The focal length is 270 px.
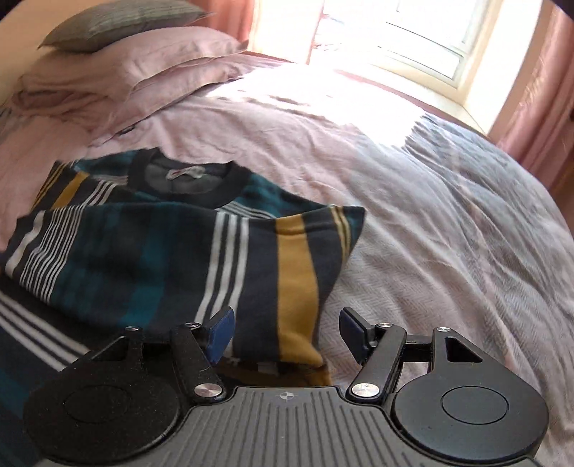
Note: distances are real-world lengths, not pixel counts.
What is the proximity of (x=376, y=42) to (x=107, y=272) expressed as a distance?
7.221ft

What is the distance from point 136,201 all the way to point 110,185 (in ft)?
0.195

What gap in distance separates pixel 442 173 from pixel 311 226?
0.396m

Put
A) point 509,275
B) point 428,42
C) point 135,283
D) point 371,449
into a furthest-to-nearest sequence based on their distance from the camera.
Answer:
point 428,42
point 509,275
point 135,283
point 371,449

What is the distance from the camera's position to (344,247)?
0.269m

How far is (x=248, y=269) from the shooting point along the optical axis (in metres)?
0.236

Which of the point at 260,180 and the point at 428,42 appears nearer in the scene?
the point at 260,180

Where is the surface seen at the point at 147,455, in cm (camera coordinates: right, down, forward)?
(-2.6, 3.9, 3.5)

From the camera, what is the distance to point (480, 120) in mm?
1270

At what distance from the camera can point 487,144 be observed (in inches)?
28.42

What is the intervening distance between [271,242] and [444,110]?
1.651 m

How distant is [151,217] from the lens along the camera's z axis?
0.252 meters

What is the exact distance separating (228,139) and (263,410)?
1.424 ft

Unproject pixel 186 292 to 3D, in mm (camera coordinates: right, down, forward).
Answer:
(-85, 36, 215)

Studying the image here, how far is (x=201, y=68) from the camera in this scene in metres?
0.548

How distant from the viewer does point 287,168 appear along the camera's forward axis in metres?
0.386

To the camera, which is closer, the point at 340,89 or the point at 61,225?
the point at 61,225

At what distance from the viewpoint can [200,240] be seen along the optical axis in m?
0.247

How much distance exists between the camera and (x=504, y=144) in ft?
3.444

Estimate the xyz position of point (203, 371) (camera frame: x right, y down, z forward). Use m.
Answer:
(-0.023, 0.033, 0.066)

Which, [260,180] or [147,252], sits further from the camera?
[260,180]

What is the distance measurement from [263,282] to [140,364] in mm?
164

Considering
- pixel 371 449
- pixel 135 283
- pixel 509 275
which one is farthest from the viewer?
pixel 509 275
